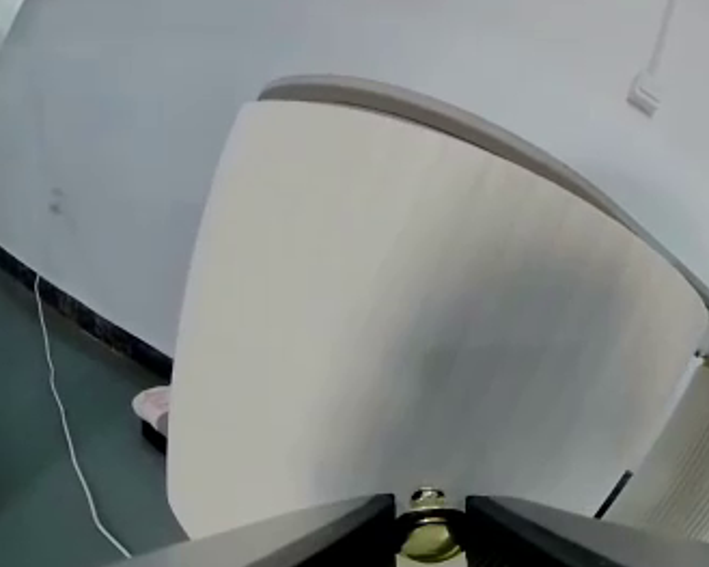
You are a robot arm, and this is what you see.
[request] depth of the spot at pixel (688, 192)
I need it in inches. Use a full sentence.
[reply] The spot at pixel (688, 192) sits 24.4 inches from the camera.
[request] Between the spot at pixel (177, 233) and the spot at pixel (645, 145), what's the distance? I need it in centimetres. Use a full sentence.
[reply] A straight line from the spot at pixel (177, 233) to the spot at pixel (645, 145) would be 136.6 centimetres long.
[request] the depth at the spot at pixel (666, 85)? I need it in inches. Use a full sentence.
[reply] Seen from the camera, the spot at pixel (666, 85) lies at a depth of 24.3 inches.
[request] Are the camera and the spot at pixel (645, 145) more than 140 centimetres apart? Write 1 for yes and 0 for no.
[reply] 0
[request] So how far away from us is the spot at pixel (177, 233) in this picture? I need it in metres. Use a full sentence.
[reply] Relative to the camera, the spot at pixel (177, 233) sits at a depth of 0.989 metres.
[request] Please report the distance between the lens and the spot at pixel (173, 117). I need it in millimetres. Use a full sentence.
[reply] Measured from the camera, the spot at pixel (173, 117) is 980 millimetres away.
